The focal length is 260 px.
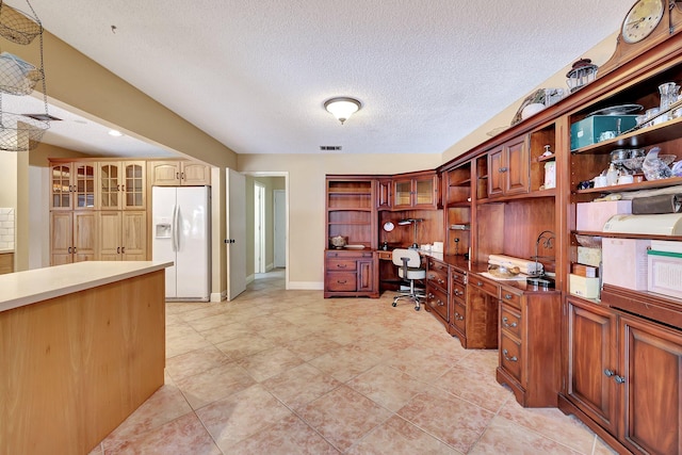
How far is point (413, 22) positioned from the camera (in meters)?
1.66

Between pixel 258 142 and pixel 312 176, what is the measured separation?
1.15 m

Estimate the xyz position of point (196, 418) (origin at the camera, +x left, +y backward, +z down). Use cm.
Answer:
(95, -169, 125)

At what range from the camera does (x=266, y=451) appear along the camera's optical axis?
1434mm

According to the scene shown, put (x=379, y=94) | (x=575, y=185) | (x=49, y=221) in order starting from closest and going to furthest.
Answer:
(x=575, y=185) < (x=379, y=94) < (x=49, y=221)

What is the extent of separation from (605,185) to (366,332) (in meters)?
2.44

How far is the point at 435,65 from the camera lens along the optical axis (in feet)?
6.91

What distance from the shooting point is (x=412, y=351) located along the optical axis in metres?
2.59

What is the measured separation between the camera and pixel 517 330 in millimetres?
1895

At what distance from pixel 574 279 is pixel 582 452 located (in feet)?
3.14

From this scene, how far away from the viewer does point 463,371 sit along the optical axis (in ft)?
7.33

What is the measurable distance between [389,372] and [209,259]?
3.35 m

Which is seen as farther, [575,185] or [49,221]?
[49,221]

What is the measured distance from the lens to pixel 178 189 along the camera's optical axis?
4.08 m

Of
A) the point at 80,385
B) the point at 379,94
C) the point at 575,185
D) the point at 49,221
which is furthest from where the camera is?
the point at 49,221

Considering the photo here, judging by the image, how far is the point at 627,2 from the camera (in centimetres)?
151

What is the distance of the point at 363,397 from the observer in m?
1.88

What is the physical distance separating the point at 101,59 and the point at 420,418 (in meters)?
3.53

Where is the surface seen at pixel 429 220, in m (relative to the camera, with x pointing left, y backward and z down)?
(-1.56, -4.50, -0.13)

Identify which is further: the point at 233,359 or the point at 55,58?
the point at 233,359

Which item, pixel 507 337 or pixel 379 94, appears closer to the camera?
pixel 507 337

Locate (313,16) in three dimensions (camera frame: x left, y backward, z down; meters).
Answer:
(0.17, -1.61, -1.32)

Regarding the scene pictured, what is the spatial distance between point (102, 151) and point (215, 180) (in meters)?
2.17
